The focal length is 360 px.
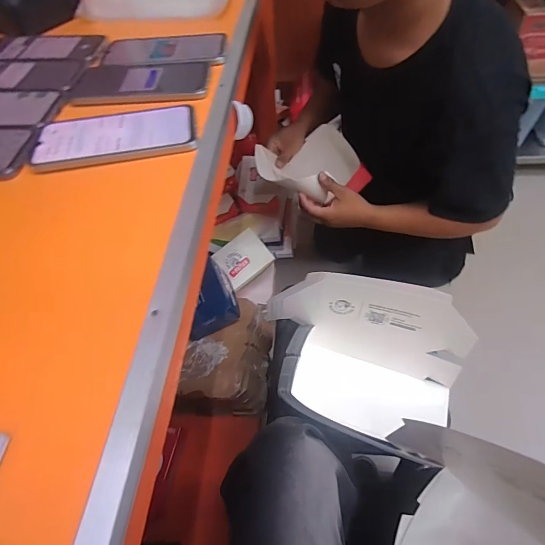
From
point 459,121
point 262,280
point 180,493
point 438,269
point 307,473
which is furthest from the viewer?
point 438,269

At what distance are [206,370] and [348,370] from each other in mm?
325

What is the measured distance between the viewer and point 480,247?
1.561 m

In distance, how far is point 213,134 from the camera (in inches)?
15.52

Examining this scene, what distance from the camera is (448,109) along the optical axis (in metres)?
0.558

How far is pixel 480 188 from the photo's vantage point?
0.581 metres

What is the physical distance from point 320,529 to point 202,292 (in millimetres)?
586

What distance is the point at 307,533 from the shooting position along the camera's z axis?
0.319m

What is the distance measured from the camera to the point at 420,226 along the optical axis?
71.9cm

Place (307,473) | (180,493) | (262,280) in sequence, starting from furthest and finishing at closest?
(262,280)
(180,493)
(307,473)

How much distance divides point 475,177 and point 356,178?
24.8cm

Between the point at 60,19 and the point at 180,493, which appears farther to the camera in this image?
the point at 180,493

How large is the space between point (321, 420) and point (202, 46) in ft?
1.776

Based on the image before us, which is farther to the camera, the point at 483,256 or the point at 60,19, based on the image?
the point at 483,256

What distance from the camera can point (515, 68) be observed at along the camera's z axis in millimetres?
536

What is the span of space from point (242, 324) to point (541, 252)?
1.354 meters

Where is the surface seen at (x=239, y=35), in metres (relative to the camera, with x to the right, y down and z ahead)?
(-0.047, -0.340, 0.528)

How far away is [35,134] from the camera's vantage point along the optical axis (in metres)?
0.404

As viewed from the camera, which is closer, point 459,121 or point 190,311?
point 190,311

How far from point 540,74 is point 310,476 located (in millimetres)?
1523

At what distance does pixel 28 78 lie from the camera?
486mm

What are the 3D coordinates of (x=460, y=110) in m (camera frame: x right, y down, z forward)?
(0.280, -0.240, 0.533)

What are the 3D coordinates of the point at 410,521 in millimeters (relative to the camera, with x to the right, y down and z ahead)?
(168, 304, 436)
